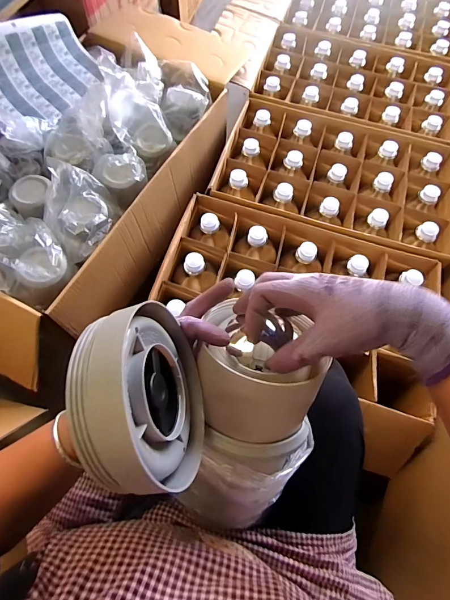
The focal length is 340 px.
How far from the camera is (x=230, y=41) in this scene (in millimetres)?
1039

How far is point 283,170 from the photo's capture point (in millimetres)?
916

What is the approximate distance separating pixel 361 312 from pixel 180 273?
1.948ft

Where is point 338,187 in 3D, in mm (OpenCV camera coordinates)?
(289, -285, 876)

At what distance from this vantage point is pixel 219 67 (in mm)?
932

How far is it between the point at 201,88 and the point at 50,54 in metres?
0.40

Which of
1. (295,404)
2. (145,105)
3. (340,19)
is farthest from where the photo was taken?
(340,19)

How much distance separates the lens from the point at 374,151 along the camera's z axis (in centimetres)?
94.6

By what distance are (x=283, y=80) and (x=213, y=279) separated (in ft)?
2.29

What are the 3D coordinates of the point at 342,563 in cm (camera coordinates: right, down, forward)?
(14.6, 32.8, 43.0)

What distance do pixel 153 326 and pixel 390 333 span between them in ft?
0.61

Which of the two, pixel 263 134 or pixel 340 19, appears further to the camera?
pixel 340 19

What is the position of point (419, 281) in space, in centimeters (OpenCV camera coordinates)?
(42.0, -4.0, 74.2)

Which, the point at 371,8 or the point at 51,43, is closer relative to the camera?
the point at 51,43

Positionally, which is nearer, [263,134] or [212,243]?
[212,243]

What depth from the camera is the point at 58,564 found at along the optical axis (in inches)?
10.04

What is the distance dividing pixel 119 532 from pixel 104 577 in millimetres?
46

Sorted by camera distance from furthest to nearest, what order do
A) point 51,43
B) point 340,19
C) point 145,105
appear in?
point 340,19 > point 51,43 > point 145,105

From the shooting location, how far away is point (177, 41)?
952 mm

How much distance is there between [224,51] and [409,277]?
0.83m

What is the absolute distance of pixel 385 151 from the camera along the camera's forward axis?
918mm

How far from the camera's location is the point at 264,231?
786mm

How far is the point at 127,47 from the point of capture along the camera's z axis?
0.90m
